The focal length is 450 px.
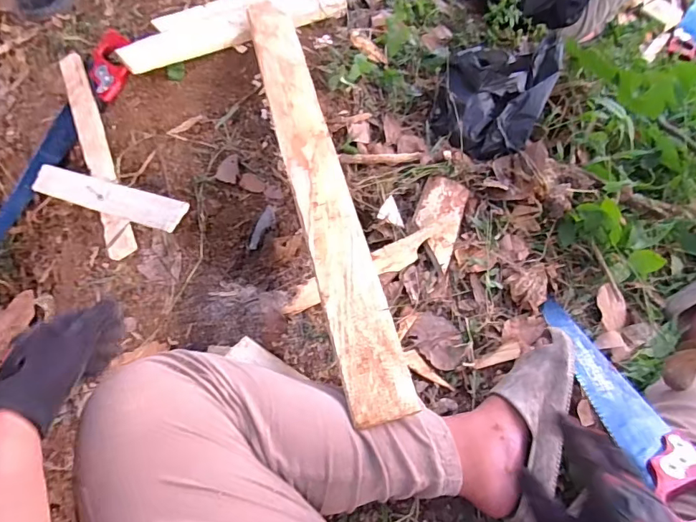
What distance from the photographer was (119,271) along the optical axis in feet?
2.472

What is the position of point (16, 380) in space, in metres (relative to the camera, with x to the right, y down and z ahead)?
(-0.289, 0.105, 0.426)

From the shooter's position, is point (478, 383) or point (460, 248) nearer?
point (478, 383)

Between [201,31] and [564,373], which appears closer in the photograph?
[564,373]

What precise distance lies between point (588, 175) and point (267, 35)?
71.9 centimetres

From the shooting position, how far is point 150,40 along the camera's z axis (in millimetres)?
937

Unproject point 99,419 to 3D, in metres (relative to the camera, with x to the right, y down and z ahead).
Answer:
(-0.228, 0.147, 0.443)

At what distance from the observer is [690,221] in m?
0.951

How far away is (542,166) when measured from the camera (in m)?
0.916

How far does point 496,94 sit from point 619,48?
91.9cm

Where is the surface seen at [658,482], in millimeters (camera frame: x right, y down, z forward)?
(376, 268, 517)

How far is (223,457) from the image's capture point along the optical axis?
45.7cm

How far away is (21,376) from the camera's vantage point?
1.408 feet

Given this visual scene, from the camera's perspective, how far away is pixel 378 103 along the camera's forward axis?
97.6cm

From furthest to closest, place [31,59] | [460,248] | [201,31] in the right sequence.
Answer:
[31,59], [201,31], [460,248]

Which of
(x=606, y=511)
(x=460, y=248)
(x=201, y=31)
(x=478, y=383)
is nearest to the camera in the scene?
(x=606, y=511)

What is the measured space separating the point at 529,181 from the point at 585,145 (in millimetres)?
258

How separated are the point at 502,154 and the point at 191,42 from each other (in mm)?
675

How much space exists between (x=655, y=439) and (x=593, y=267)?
0.373m

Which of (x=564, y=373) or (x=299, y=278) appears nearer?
(x=564, y=373)

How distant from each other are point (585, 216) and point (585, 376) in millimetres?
355

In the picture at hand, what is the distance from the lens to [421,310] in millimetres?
760

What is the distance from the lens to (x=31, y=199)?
910 millimetres
